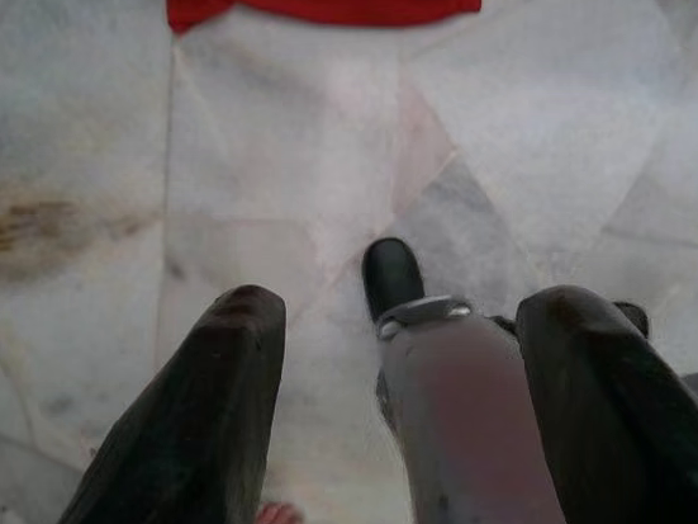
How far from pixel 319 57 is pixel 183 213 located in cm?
24.5

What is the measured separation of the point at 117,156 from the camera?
0.619 metres

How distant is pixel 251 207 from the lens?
61.9 cm

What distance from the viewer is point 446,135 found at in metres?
0.606

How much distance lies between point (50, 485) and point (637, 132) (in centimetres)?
81.7

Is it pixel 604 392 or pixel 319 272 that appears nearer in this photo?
pixel 604 392

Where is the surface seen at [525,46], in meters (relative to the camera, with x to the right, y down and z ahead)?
(0.206, -0.252, 0.598)

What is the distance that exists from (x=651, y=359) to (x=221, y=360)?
0.190 feet

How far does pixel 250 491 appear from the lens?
0.240ft

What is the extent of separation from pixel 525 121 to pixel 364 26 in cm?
21.7

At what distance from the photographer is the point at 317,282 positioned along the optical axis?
62.2cm

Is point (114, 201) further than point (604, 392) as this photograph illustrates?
Yes

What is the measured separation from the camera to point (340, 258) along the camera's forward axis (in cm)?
62.0

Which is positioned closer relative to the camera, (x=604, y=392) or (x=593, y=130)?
(x=604, y=392)

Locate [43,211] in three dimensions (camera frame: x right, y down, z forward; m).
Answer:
(-0.366, -0.061, 0.627)

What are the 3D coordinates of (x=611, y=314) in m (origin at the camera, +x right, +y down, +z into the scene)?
(0.042, 0.008, 0.080)

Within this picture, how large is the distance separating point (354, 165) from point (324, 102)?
8.1 cm

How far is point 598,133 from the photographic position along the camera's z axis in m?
0.604

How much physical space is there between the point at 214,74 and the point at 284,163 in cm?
12.7

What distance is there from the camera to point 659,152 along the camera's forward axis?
23.86 inches

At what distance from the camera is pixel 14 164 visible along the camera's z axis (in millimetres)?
618
